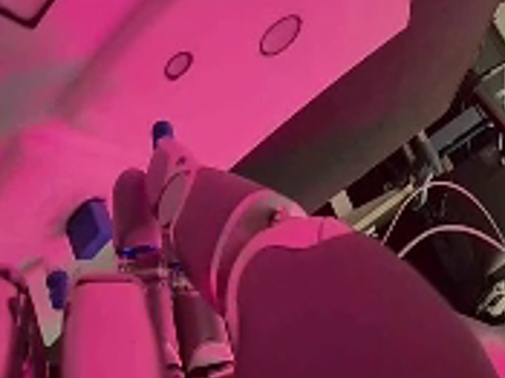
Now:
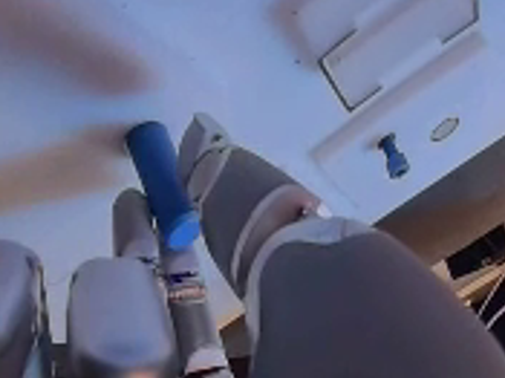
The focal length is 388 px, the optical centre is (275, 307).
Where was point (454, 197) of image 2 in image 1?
[328, 127]
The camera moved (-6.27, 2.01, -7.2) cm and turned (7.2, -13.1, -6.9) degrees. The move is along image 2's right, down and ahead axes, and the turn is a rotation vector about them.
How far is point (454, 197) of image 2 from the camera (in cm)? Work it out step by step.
Match in image 1: (328, 127)
Lens distortion: too large to triangulate
Estimated depth ≈ 40.0 cm
